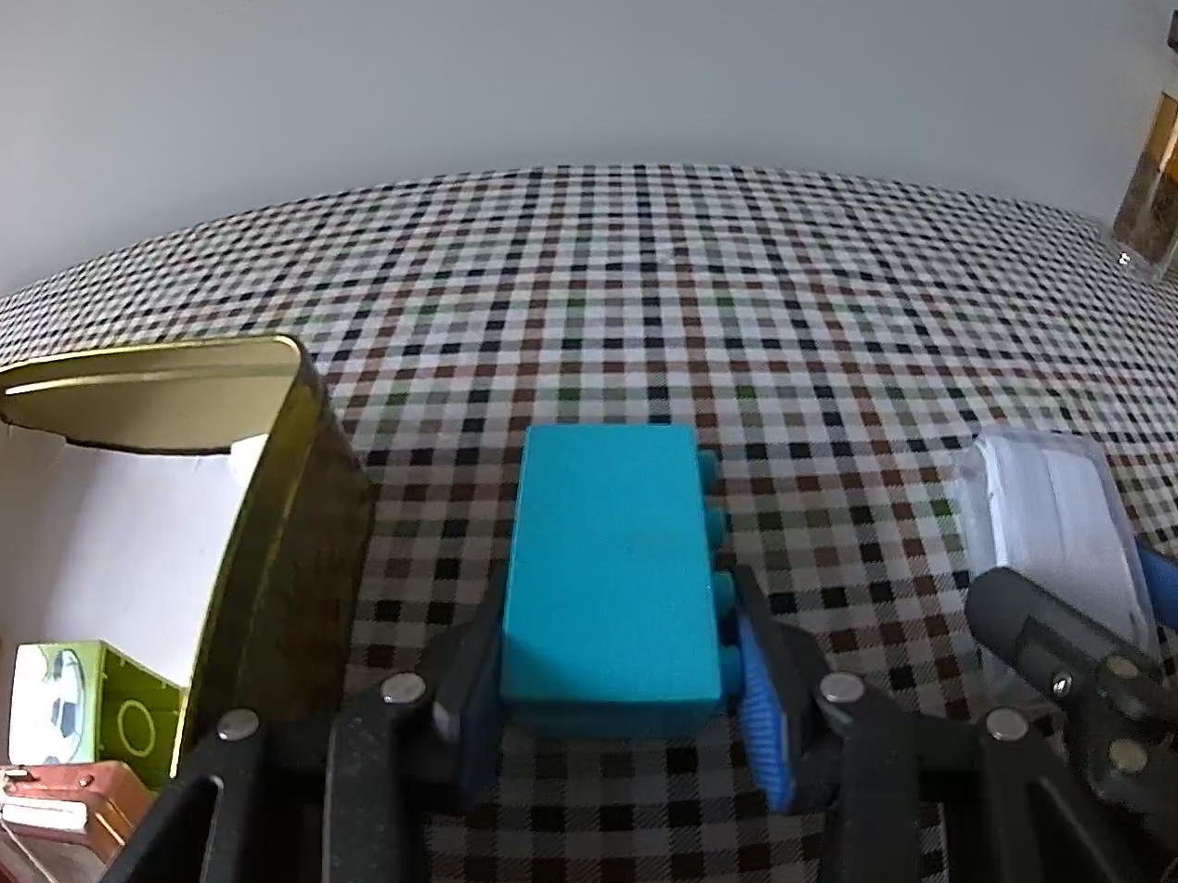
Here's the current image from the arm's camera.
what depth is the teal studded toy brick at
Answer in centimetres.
10cm

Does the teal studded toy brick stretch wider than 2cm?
yes

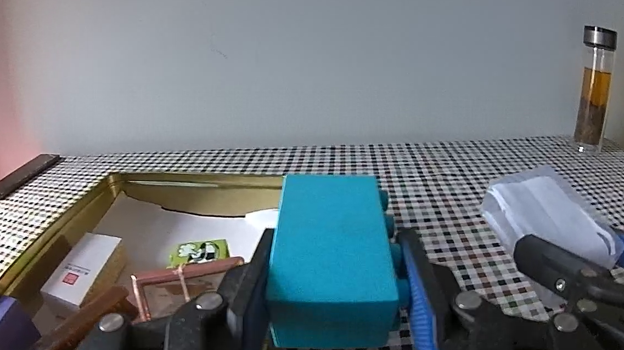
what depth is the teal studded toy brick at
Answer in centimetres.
9cm

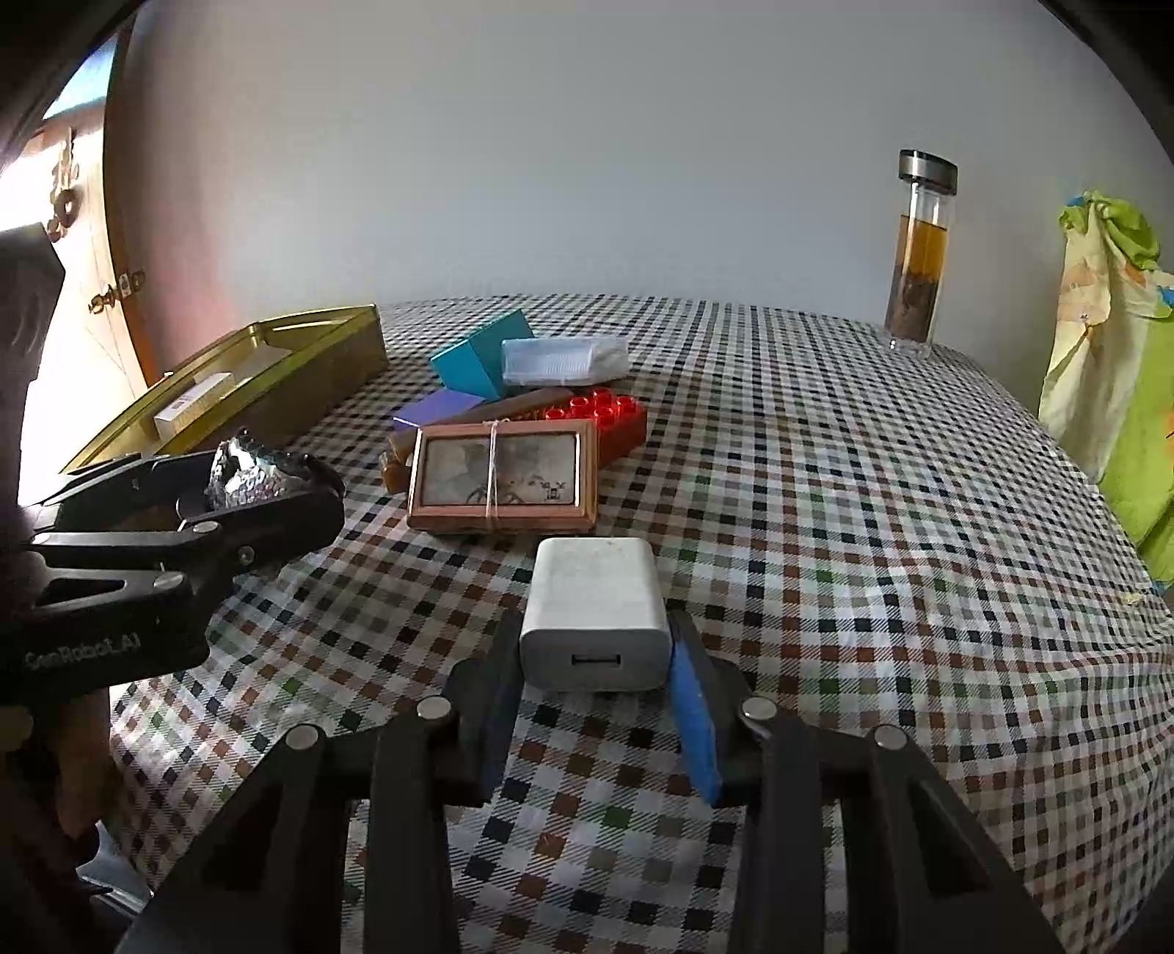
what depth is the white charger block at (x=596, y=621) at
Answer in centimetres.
10cm

